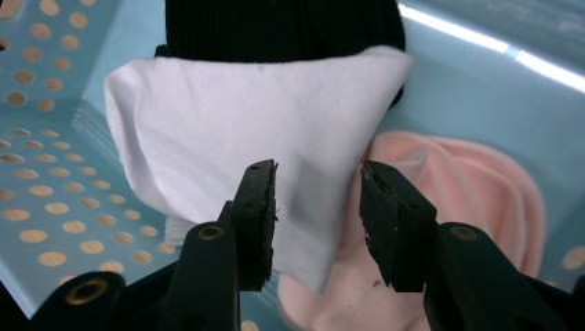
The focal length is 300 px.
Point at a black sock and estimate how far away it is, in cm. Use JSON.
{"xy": [282, 28], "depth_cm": 13.8}
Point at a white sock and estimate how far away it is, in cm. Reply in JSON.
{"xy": [242, 116], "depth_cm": 11.2}
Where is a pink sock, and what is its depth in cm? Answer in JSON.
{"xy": [457, 181], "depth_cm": 12.1}
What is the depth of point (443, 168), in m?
0.120
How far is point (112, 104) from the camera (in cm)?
15.1
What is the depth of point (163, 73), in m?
0.132
